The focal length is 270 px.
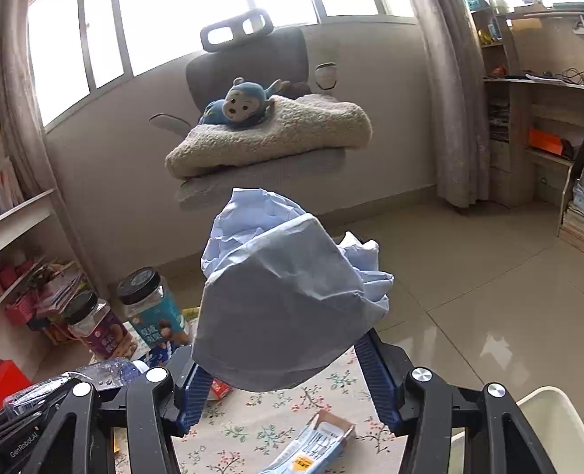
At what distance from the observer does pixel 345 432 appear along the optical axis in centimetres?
23.9

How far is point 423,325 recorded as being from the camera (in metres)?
0.693

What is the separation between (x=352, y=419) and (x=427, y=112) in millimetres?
1510

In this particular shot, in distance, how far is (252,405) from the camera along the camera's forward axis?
0.335 metres

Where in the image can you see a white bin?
(554, 451)

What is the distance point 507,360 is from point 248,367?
2.480ft

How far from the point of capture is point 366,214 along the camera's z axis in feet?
4.656

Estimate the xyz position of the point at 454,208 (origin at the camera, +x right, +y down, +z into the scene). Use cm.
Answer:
(88.0, -16.9, 127.5)

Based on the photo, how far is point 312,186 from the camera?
4.395 feet

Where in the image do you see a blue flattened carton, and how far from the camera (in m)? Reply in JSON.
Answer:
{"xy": [309, 458], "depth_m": 0.222}

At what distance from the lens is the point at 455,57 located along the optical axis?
2.786 feet

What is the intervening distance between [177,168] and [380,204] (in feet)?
3.540

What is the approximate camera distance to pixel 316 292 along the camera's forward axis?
0.074 meters

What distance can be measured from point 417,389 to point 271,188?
24.58 inches

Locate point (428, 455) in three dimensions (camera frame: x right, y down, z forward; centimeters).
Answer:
(3.0, 4.7, 3.9)

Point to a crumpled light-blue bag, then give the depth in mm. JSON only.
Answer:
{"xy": [287, 302], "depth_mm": 72}

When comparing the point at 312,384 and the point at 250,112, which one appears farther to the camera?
the point at 250,112

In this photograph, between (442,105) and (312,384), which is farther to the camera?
(442,105)

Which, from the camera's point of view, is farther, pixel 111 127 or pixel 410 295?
pixel 111 127

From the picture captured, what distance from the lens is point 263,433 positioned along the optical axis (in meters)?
0.289
